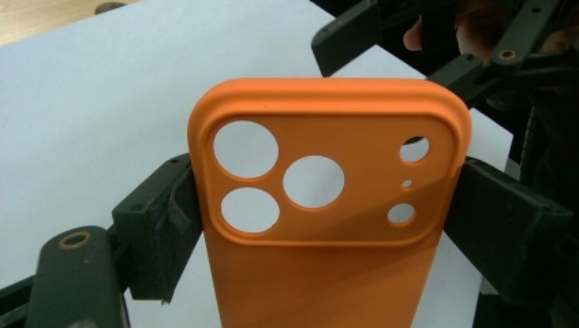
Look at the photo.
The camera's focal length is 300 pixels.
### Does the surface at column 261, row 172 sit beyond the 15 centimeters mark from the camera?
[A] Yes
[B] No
[A]

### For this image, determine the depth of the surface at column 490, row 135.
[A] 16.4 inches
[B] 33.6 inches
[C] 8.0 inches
[A]

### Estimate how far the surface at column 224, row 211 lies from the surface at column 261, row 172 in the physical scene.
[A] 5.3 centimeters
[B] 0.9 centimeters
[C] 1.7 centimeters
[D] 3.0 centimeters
[A]

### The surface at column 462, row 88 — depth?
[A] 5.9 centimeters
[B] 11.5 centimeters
[B]

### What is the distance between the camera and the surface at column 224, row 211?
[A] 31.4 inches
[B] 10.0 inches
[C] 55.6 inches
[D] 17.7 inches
[B]

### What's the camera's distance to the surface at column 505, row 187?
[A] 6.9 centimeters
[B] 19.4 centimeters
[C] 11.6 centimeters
[A]

